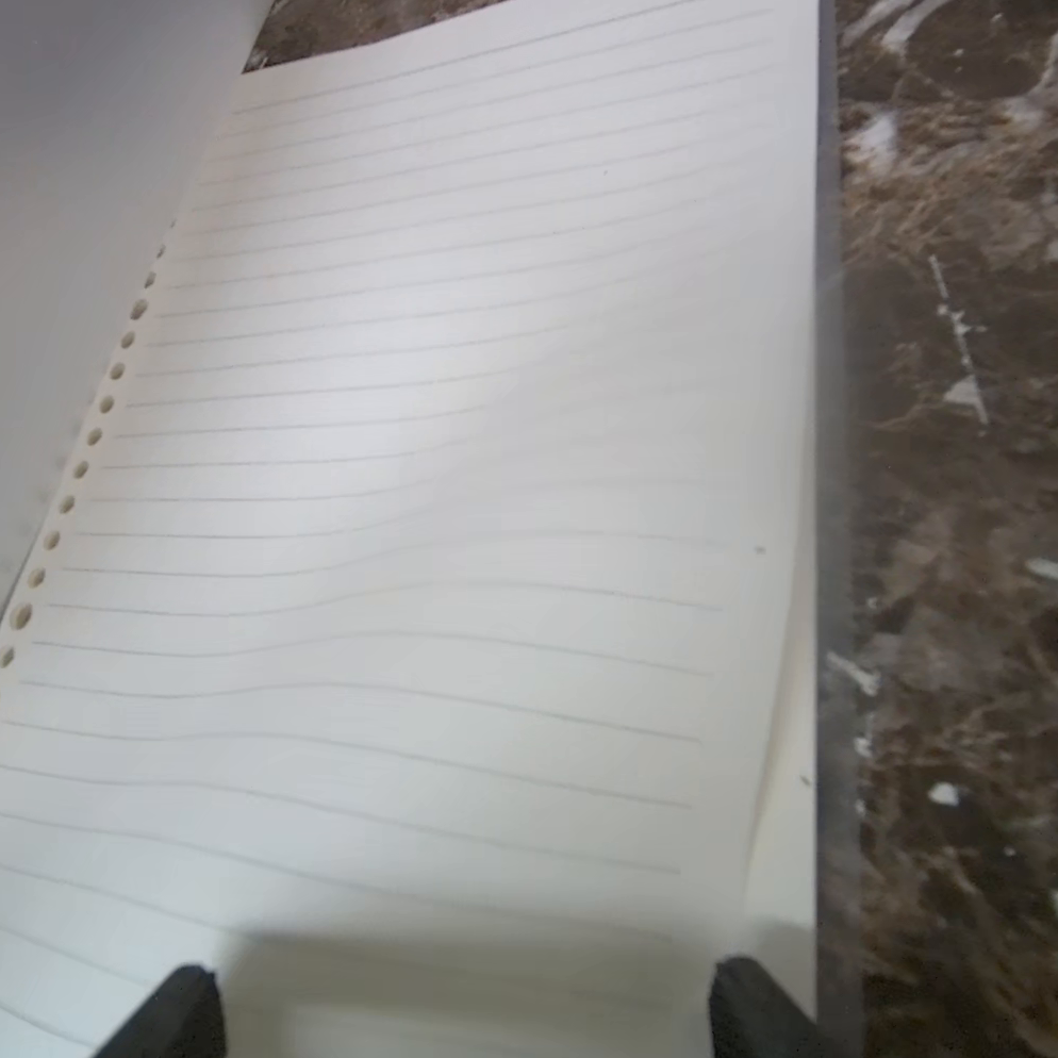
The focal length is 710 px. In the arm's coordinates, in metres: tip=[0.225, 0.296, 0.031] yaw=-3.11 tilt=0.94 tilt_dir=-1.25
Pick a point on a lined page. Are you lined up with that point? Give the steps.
Lined page: pixel (492, 806)
Going straight down, the gripper lands at: (506, 991)
Offset right in the picture ≈ -0.001 m
Offset up in the picture ≈ 0.026 m
Picture right, in the arm's axes = (cos(yaw), sin(yaw)) = (cos(-3.11), sin(-3.11)) = (-1.000, -0.032)
Picture up, in the arm's axes = (-sin(yaw), cos(yaw)) = (0.032, -1.000)
Move = offset right · picture right + offset up · picture up = -0.001 · (-1.000, -0.032) + 0.026 · (0.032, -1.000) = (0.002, -0.026) m
Goal = tip + move = (0.225, 0.296) + (0.002, -0.026) = (0.227, 0.270) m
Distance to move = √(0.002² + (-0.026)²) = 0.026 m
Lined up (within 0.02 m)? 0.026 ≥ 0.02, so no
